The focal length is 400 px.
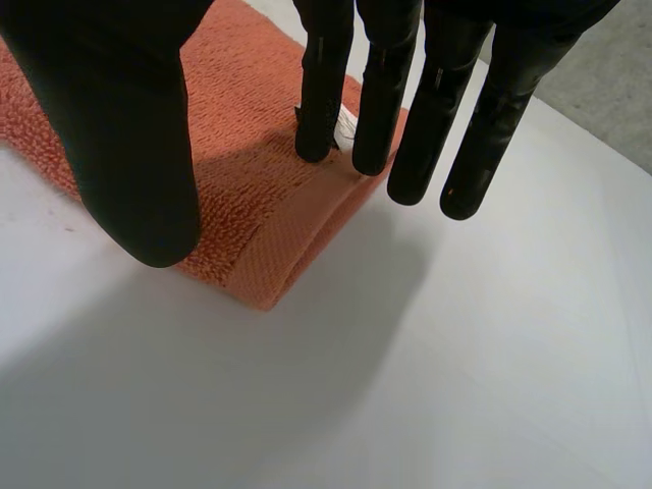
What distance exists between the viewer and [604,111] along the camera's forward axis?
540 millimetres

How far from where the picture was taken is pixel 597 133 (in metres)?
0.555

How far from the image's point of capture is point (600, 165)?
1.576 feet

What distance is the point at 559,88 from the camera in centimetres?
55.2

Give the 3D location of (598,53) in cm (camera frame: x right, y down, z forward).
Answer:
(35.8, -24.3, 51.5)

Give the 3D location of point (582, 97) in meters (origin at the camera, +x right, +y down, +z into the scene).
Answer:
(0.356, -0.197, 0.544)

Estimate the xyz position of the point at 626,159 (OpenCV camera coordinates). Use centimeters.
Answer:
(40.6, -10.9, 53.1)

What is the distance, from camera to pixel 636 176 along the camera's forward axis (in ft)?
1.652

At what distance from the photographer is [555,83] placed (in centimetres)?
55.0

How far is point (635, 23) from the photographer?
1.592 feet

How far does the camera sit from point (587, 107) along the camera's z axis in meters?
0.548

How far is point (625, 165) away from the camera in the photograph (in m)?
0.512
